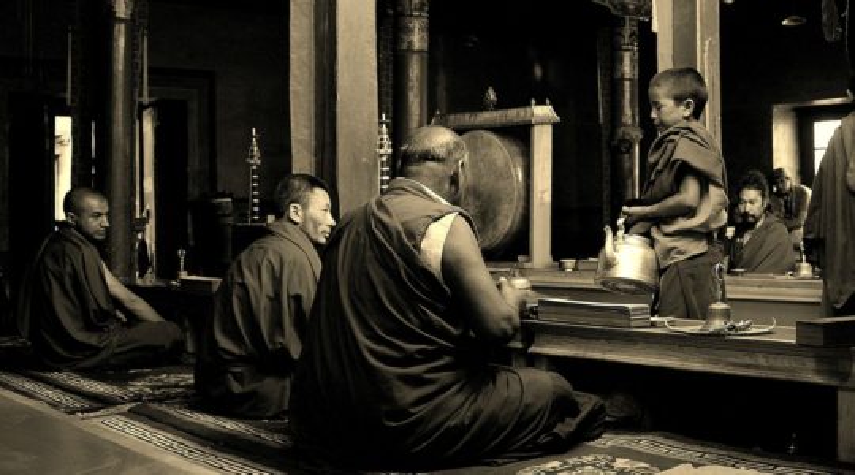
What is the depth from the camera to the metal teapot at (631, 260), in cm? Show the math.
Edge pixels: (623, 216), (623, 292)
Actual size across the view ≈ 29.6 cm
Size in pixels = 292 - 216 = 76 px
Focal length ≈ 1050 px
Distance from the camera = focal length · actual size / size in pixels = 1050 · 29.6 / 76 = 408.9 cm
